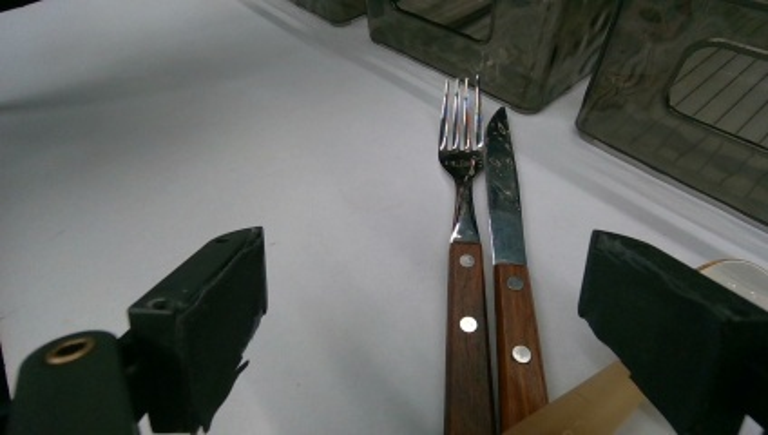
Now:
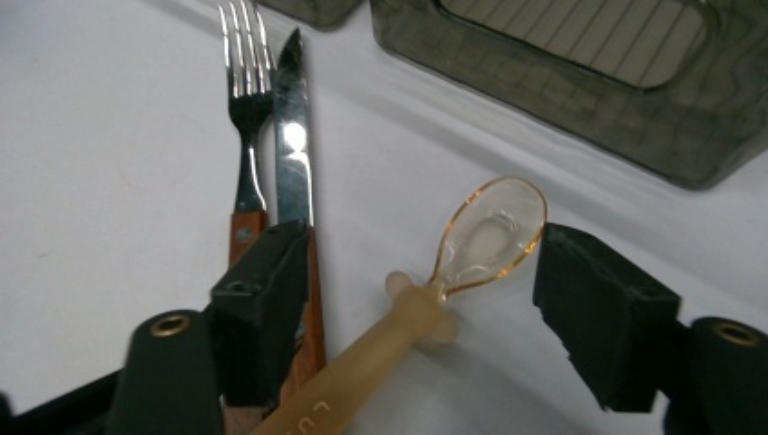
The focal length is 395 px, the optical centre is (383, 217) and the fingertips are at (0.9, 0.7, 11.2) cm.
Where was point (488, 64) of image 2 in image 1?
[691, 159]
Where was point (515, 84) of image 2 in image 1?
[720, 180]
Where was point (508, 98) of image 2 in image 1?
[712, 193]
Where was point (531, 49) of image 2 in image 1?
[764, 151]
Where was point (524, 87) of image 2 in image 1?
[730, 184]
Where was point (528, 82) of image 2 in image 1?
[735, 180]
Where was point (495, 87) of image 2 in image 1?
[699, 182]
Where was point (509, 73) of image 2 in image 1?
[717, 169]
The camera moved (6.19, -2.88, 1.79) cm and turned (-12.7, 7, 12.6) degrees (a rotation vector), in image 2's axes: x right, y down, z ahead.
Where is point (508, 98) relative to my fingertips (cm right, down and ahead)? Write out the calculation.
Same point in image 1: (712, 193)
Lens distortion: small
Corrected for the turn = (712, 193) rotated by (12.7, -7, -12.6) degrees = (631, 44)
Parallax in x = 631 - 508 = 123 px
Pixels from centre = 631 - 383 = 248 px
Depth = (focal length * move right - pixels from centre * move ahead) / parallax = (395 * 6.19 - 248 * 1.79) / 123 = (2445.05 - 443.92) / 123 = 2001.13 / 123 = 16.3 cm
Right of the camera = (x - centre x) * depth / focal length = (508 - 383) * 16.3 / 395 = 5.2 cm
Down from the camera = (y - centre y) * depth / focal length = (98 - 217) * 16.3 / 395 = -4.9 cm
From the fingertips = (right, down, depth) - fingertips = (5.2, -4.9, 16.3) - (0.9, 0.7, 11.2) = (4.3, -5.6, 5.1) cm
Would closing now pinch that exact spot? no
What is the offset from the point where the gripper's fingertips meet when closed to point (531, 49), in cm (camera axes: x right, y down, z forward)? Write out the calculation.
Same point in image 1: (764, 151)
Lens distortion: small
Corrected for the turn = (764, 151) rotated by (12.7, -7, -12.6) degrees = (675, -9)
Parallax in x = 675 - 531 = 144 px
Pixels from centre = 675 - 383 = 292 px
Depth = (focal length * move right - pixels from centre * move ahead) / parallax = (395 * 6.19 - 292 * 1.79) / 144 = (2445.05 - 522.68) / 144 = 1922.37 / 144 = 13.3 cm
Right of the camera = (x - centre x) * depth / focal length = (531 - 383) * 13.3 / 395 = 5.0 cm
Down from the camera = (y - centre y) * depth / focal length = (49 - 217) * 13.3 / 395 = -5.7 cm
From the fingertips = (right, down, depth) - fingertips = (5.0, -5.7, 13.3) - (0.9, 0.7, 11.2) = (4.1, -6.4, 2.1) cm
Would closing now pinch that exact spot? no
